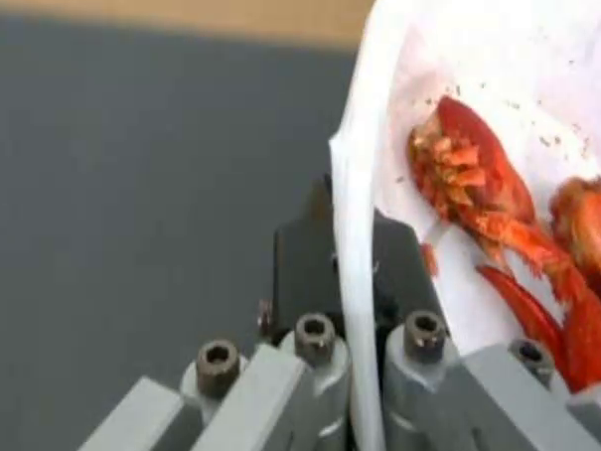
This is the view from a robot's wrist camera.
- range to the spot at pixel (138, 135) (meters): 0.307
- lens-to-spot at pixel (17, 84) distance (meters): 0.305
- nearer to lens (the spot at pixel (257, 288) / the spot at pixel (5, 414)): spot at pixel (5, 414)
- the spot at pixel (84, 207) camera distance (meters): 0.281
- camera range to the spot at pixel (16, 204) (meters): 0.273
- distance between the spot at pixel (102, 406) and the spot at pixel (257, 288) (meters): 0.094
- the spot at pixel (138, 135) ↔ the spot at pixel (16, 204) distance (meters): 0.077
